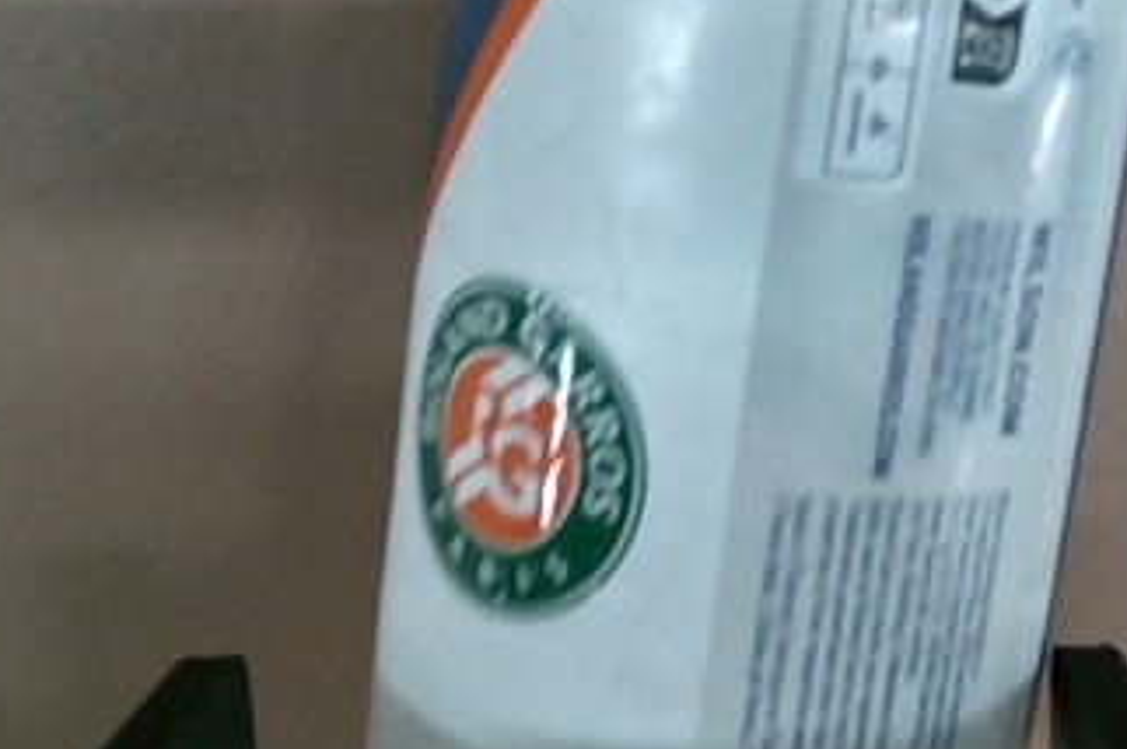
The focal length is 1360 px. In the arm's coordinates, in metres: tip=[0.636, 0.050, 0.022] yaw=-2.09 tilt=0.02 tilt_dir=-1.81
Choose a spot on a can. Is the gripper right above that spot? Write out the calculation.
Can: pixel (771, 215)
Where the gripper would land: (654, 676)
Error right in the picture ≈ 0.014 m
Error up in the picture ≈ 0.062 m
Picture right, in the arm's axes = (cos(yaw), sin(yaw)) = (cos(-2.09), sin(-2.09)) = (-0.496, -0.868)
Picture up, in the arm's axes = (-sin(yaw), cos(yaw)) = (0.868, -0.496)
Move = error right × picture right + error up × picture up = 0.014 × (-0.496, -0.868) + 0.062 × (0.868, -0.496) = (0.047, -0.043) m
New position = tip + move = (0.636, 0.050) + (0.047, -0.043) = (0.683, 0.007) m
Distance to move = √(0.047² + (-0.043)²) = 0.064 m
Lined up (within 0.02 m)? 0.064 ≥ 0.02, so no
